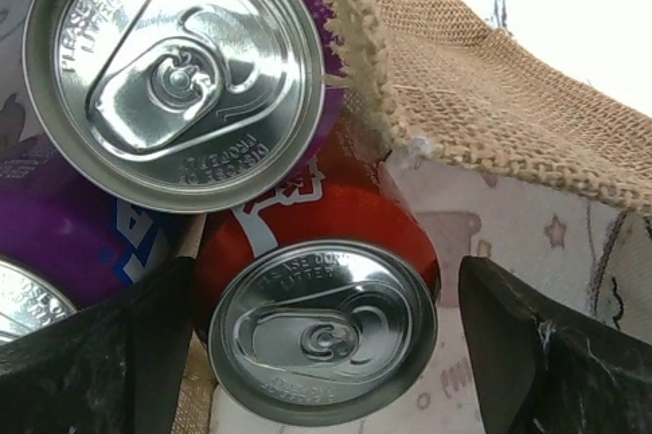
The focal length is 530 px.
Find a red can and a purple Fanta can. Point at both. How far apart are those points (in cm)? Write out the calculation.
Red can: pixel (343, 196), depth ≈ 11.9 cm
Purple Fanta can: pixel (30, 211), depth ≈ 10.9 cm
Gap in the image plane ≈ 6.5 cm
Depth gap = 11.9 − 10.9 = 1.0 cm
Distance = √(gap in the image plane² + depth gap²) = √(6.5² + 1.0²) = 6.6 cm
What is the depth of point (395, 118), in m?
0.062
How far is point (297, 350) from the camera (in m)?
0.120
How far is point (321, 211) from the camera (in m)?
0.116
